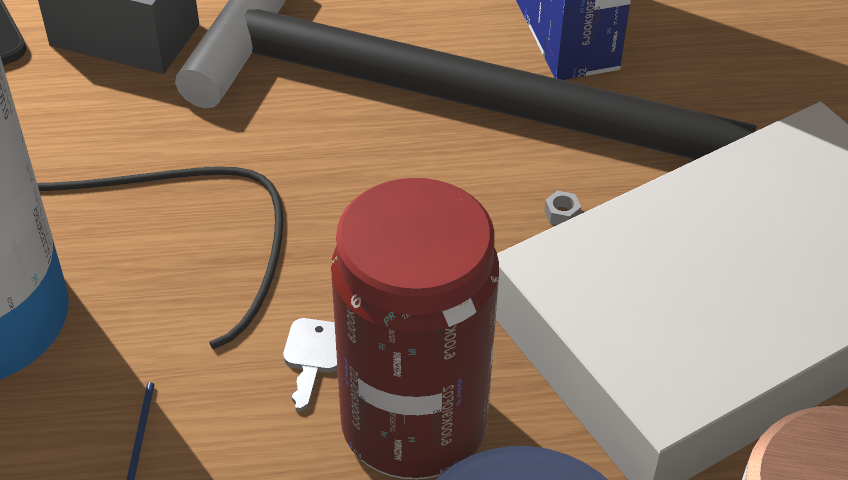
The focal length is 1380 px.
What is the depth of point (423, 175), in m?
0.723
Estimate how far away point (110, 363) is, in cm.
64.1
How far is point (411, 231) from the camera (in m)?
0.523
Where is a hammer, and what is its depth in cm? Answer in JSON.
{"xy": [442, 80], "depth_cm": 74.3}
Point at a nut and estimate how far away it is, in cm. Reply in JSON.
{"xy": [561, 202], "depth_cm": 70.7}
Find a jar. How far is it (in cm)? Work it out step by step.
Location: (414, 325)
Edges: (335, 328), (494, 328)
Span in the image = 494 − 335 = 159 px
Real span ≈ 6.3 cm
Distance = focal length × real span / span in the image = 1380 × 6.3 / 159 = 54.7 cm
